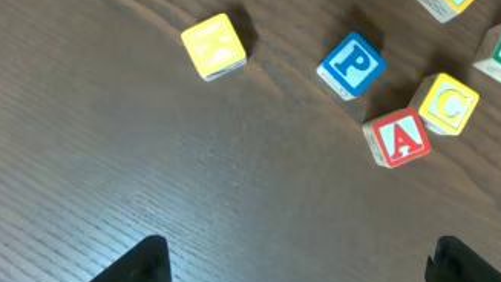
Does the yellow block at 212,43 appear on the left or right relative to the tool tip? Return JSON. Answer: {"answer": "left"}
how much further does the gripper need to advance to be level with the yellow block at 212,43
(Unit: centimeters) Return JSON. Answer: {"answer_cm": 21.2}
